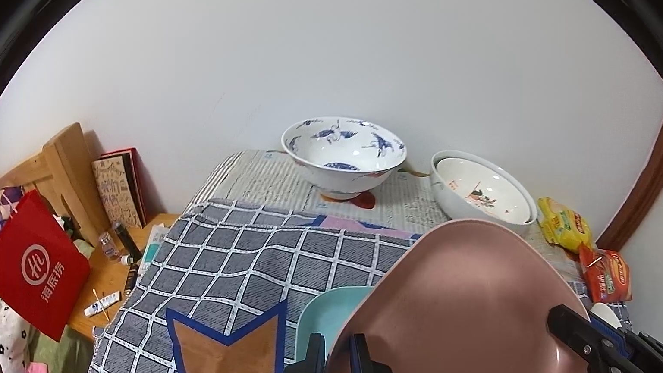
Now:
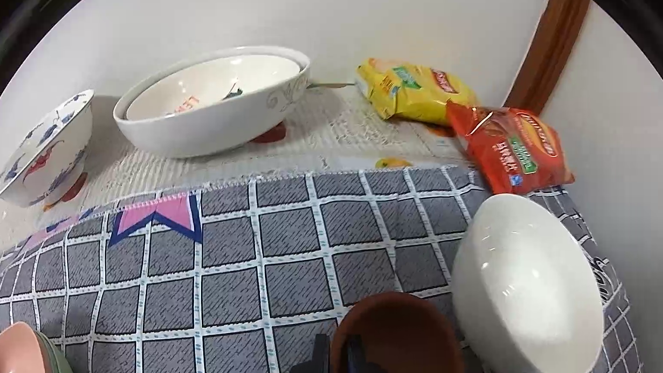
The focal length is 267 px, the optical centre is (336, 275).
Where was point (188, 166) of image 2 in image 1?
hidden
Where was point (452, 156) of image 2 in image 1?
[575, 274]
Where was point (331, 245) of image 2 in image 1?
hidden
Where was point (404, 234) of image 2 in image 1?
hidden
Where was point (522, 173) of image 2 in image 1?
[606, 292]
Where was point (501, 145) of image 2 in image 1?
[601, 276]
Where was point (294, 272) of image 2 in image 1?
hidden
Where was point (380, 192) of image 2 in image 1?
hidden
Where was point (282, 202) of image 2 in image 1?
hidden
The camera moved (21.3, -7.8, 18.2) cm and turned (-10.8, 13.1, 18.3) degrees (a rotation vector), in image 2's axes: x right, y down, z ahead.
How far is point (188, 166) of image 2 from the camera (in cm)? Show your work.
Same point in image 1: hidden, so can't triangulate
Depth by eye ≈ 20.0 cm
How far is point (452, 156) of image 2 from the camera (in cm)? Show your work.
Same point in image 1: (575, 274)
Lens distortion: too large to triangulate
Depth by eye ≈ 25.1 cm
